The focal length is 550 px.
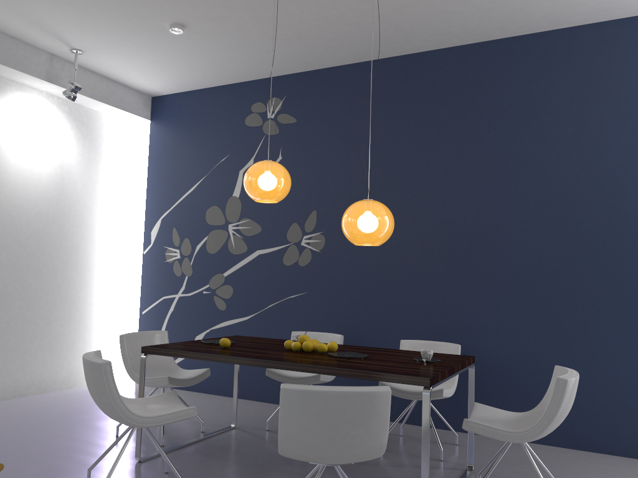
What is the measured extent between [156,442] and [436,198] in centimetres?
318

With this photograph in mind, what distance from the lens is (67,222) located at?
6127 mm

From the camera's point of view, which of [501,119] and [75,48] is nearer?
[501,119]

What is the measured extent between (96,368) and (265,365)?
96 centimetres

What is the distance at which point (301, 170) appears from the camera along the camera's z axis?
5.79m

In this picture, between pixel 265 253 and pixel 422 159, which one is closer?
pixel 422 159

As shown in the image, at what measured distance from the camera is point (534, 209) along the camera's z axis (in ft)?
15.4

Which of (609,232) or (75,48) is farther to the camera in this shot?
(75,48)

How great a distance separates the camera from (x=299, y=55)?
17.9ft

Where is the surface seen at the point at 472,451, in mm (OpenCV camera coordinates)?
(1064, 1474, 3828)

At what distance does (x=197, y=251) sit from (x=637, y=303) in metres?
4.39

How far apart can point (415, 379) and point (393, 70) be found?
3453 millimetres

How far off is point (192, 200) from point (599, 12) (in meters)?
4.44

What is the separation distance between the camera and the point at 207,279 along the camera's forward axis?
6229 mm

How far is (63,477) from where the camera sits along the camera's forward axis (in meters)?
3.45

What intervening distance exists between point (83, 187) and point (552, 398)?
5378 mm

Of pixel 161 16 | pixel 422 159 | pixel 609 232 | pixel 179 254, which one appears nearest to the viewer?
pixel 609 232

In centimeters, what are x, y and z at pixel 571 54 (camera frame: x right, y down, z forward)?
(213, -156, 467)

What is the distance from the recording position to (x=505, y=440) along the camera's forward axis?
3.04 m

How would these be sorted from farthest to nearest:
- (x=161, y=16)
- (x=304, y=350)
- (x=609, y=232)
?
(x=161, y=16) > (x=609, y=232) > (x=304, y=350)

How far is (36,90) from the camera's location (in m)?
5.80

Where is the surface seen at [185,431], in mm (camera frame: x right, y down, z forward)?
(-1100, 1595, 4571)

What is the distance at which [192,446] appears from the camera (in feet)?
13.7
